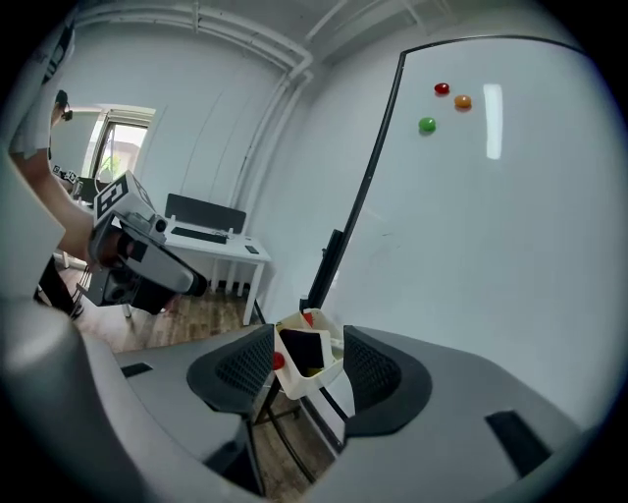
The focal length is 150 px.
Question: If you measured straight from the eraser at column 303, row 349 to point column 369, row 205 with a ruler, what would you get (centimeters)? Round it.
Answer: about 27 centimeters

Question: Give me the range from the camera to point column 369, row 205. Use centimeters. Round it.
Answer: about 25 centimeters

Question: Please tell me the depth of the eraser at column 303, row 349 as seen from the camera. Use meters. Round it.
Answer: about 0.20 meters

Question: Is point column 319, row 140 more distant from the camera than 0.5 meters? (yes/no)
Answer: yes

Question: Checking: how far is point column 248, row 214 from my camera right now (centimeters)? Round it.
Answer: about 154 centimeters

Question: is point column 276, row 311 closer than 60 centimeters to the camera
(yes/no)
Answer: no

